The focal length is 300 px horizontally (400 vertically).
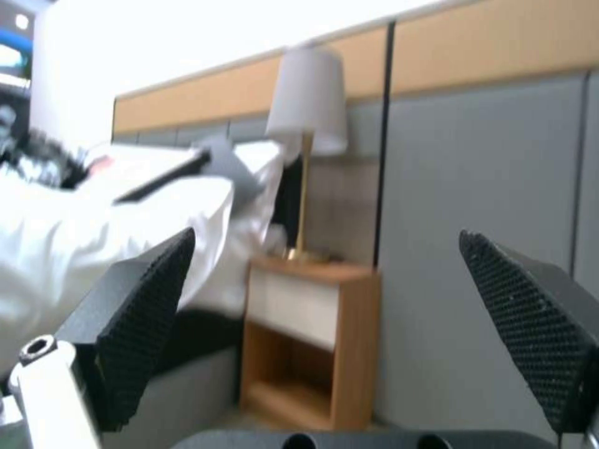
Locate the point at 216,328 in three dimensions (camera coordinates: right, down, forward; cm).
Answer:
(-27.0, 25.5, 98.0)

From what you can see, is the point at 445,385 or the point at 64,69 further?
the point at 64,69

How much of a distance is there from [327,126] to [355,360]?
579mm

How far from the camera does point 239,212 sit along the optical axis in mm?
1078

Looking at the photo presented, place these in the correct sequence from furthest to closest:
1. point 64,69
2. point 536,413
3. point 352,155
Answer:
1. point 64,69
2. point 352,155
3. point 536,413

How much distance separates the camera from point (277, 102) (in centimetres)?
105.6

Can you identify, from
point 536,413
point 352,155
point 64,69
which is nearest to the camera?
point 536,413

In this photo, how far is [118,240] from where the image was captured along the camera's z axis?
2.238ft

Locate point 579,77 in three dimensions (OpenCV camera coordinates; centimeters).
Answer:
(74.6, -29.2, 80.1)

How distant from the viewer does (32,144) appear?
1.05 meters

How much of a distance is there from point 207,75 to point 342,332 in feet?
4.31

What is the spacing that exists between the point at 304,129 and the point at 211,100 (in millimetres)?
856

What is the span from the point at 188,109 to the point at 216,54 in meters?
0.29

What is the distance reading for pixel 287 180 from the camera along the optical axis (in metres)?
1.28

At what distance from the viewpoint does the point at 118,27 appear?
7.341ft

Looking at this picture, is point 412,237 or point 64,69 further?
point 64,69

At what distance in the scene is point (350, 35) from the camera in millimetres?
1183

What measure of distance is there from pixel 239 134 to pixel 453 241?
1037mm

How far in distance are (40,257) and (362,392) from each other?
92.9cm

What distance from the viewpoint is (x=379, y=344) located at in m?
1.12

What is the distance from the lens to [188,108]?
5.724ft

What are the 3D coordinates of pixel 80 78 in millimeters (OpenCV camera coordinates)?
(-1883, -936, 2577)
